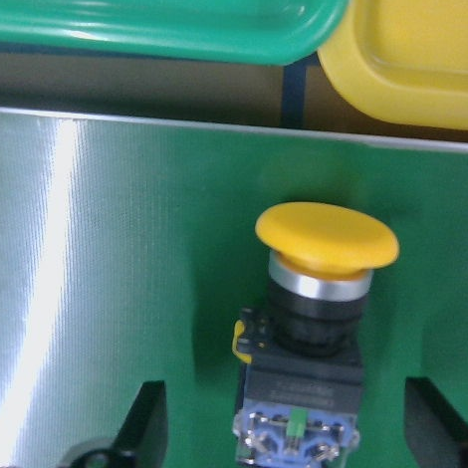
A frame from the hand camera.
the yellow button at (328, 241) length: 0.042 meters.
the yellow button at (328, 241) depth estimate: 0.129 meters.
